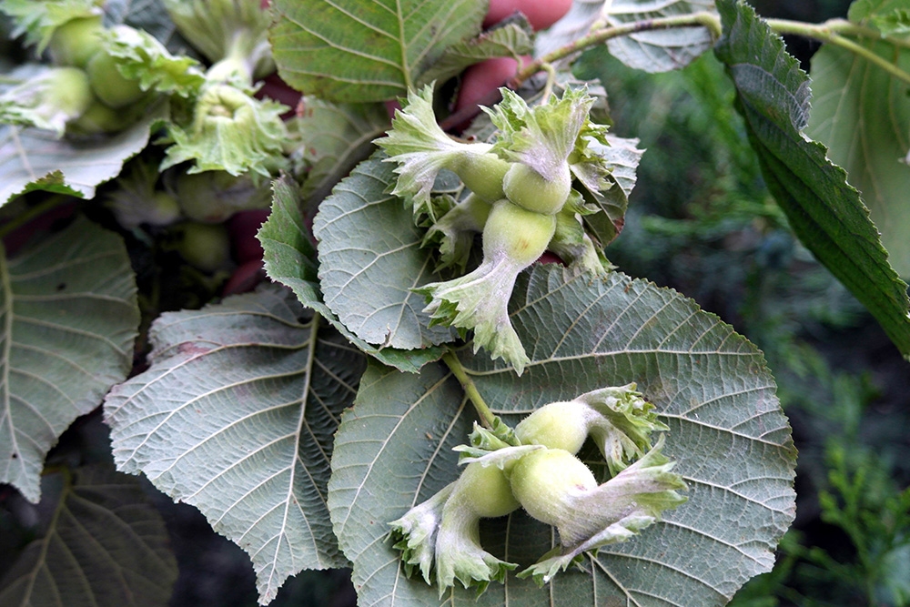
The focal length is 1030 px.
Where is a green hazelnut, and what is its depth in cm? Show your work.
Pixel: (550, 483)
Edge pixels: (512, 492), (592, 473)
Size in the image = √((592 − 512)² + (492 − 473)²) = 82 px
True size ≈ 1.7 cm
Depth = focal length × true size / size in the image = 1030 × 1.7 / 82 = 21.4 cm
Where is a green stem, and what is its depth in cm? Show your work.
Pixel: (621, 32)
Edge pixels: (510, 83), (715, 15)
Size in the image = √((715 − 510)² + (83 − 15)²) = 216 px
True size ≈ 5.8 cm
Depth = focal length × true size / size in the image = 1030 × 5.8 / 216 = 27.7 cm
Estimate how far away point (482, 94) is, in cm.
28.6
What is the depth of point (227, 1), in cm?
30.5
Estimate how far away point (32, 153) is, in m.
0.289
